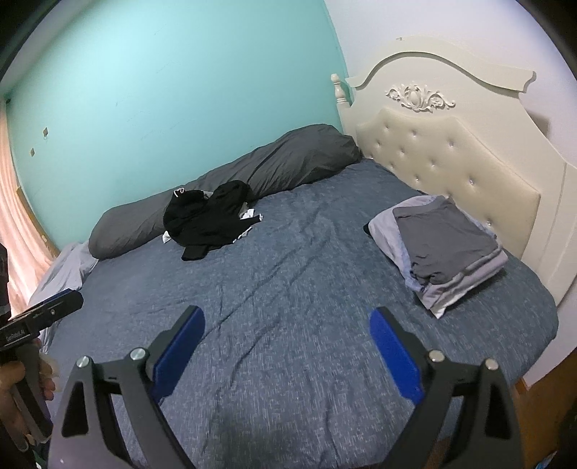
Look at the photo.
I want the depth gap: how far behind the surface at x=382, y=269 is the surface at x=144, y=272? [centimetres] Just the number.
33.4
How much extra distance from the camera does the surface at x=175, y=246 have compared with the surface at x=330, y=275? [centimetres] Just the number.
38.7
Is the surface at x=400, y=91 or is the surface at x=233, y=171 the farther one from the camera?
surface at x=233, y=171
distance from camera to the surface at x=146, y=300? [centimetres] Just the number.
73.2
